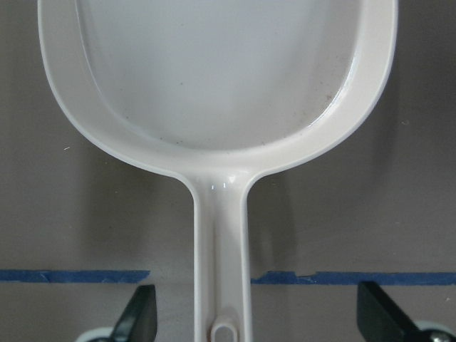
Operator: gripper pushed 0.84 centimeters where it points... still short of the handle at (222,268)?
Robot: Yes
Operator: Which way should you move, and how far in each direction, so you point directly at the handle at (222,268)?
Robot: Left 1.6 centimeters, up 0.3 centimeters
